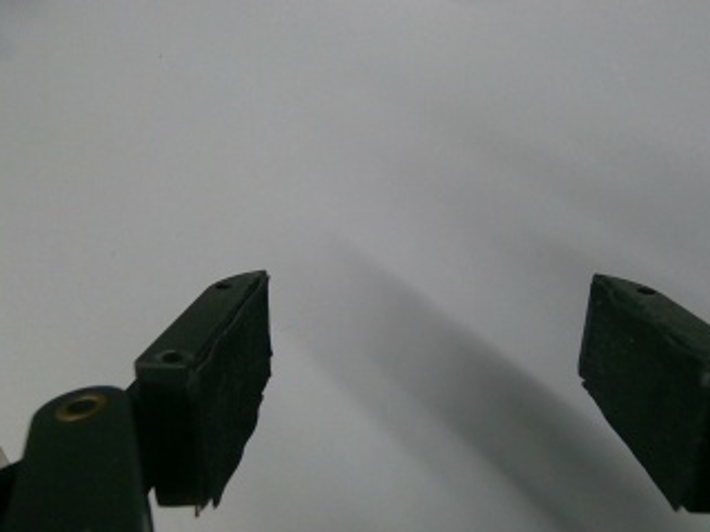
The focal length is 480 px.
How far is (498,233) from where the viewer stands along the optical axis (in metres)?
0.152

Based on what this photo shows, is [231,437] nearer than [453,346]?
Yes

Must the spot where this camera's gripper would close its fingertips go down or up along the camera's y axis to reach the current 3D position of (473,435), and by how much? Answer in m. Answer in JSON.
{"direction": "down", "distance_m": 0.039}

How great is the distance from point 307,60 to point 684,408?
188 mm

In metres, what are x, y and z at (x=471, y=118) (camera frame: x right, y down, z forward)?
(0.042, -0.053, 0.169)

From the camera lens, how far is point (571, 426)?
12.7 centimetres

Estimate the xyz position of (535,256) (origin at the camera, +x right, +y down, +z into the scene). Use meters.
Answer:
(0.056, -0.003, 0.145)

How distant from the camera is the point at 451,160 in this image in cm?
16.6

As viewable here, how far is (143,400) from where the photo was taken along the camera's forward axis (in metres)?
0.068

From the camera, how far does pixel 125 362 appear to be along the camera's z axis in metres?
0.184

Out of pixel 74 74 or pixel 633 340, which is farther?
pixel 74 74

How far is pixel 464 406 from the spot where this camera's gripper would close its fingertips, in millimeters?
45

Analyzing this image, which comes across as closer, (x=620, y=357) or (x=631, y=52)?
(x=620, y=357)

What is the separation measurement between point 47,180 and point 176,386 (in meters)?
0.217

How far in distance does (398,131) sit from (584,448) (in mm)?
121

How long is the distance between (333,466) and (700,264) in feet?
0.394

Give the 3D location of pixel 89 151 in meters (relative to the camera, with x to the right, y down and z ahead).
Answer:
(-0.125, -0.054, 0.232)

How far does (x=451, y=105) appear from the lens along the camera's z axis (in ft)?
0.571

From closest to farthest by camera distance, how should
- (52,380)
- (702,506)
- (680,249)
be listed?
(702,506), (680,249), (52,380)

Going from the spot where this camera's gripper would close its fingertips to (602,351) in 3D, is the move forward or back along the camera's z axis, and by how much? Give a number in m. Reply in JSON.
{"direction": "back", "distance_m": 0.022}

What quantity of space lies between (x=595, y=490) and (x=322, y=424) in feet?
0.257

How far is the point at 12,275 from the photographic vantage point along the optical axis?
22.1 centimetres

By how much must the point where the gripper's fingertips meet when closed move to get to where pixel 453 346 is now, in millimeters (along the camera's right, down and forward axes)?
(16, 16, 33)

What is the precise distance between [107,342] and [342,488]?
0.110 m

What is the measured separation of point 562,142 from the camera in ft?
0.508

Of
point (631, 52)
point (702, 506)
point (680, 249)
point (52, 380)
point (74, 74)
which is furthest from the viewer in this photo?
point (74, 74)

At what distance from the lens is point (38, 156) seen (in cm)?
24.5
